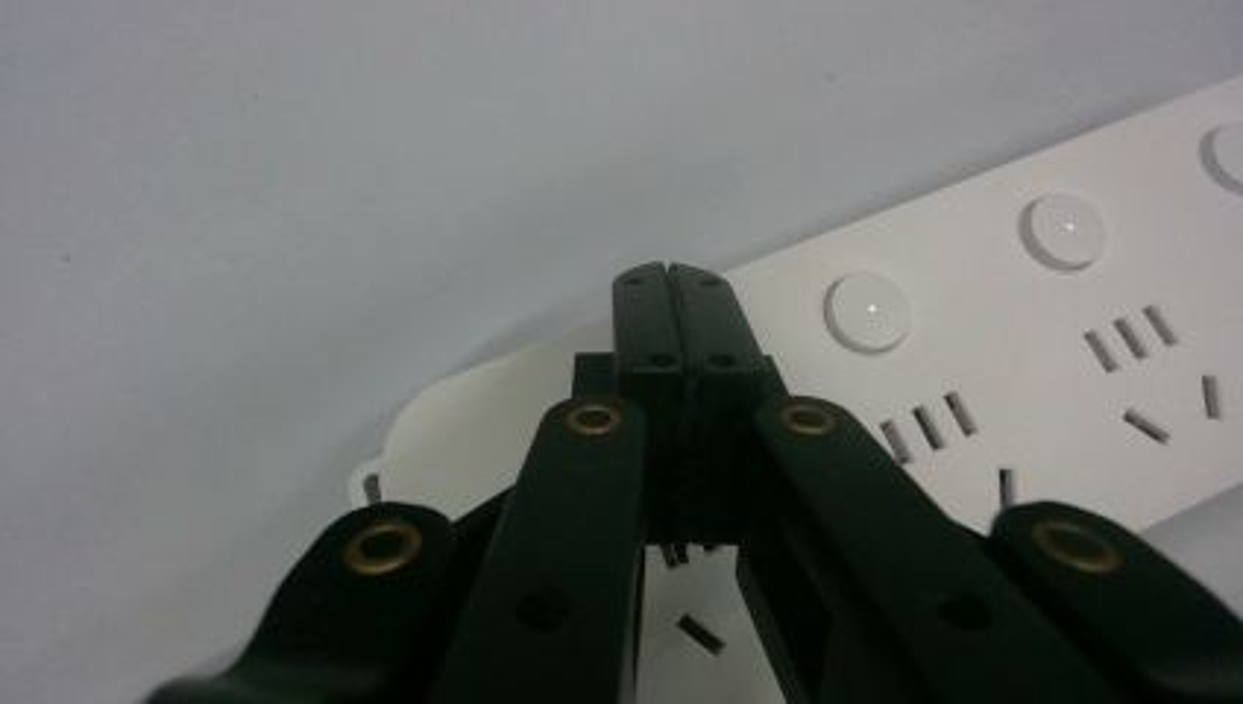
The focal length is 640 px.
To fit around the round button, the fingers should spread 0.016 m.
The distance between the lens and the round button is 0.115 m.
